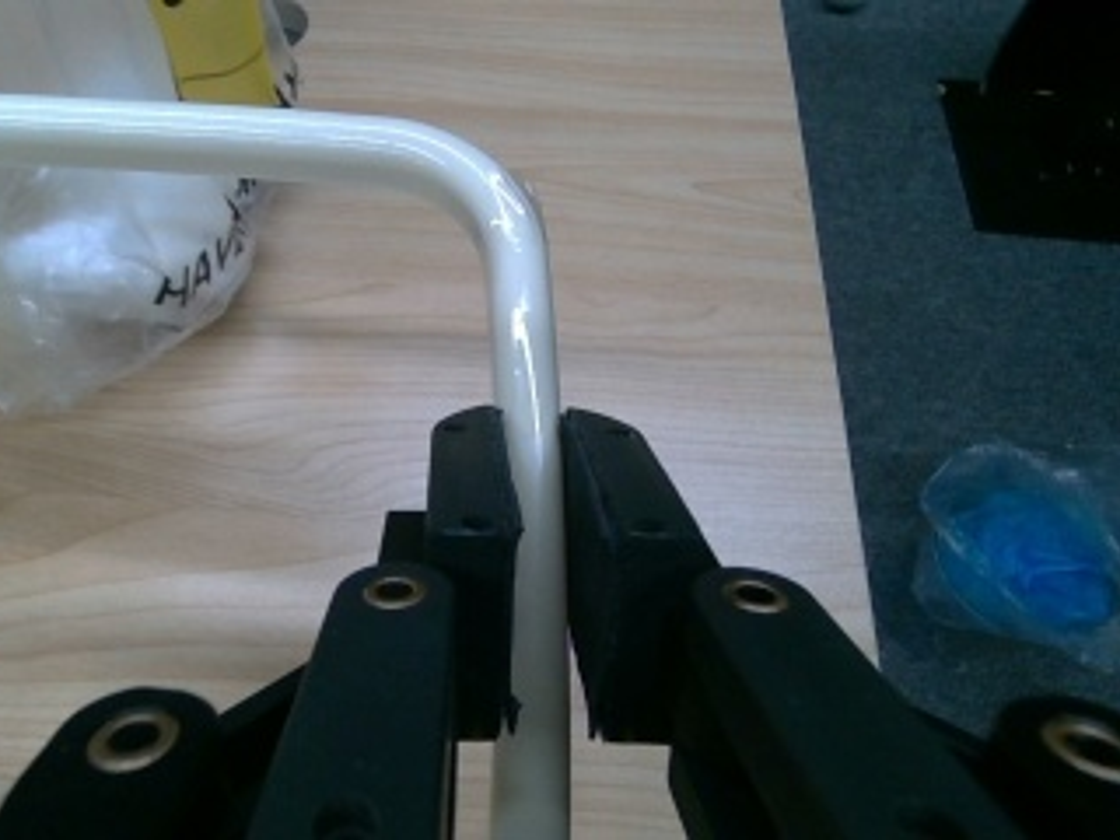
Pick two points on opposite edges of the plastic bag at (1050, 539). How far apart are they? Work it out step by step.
Physical span ~ 18.4 cm
Edge pixels: (1022, 638), (1077, 450)
Span in the image = sqrt((1077 - 1022)**2 + (638 - 450)**2) = 196 px
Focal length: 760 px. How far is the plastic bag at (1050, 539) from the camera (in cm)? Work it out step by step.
Depth = focal length * physical span / span in the image = 760 * 18.4 / 196 = 71.3 cm
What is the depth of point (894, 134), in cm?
122.7
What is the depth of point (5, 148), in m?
0.12
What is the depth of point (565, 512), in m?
0.09
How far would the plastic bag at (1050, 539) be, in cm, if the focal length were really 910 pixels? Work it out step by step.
Depth = focal length * physical span / span in the image = 910 * 18.4 / 196 = 85.4 cm
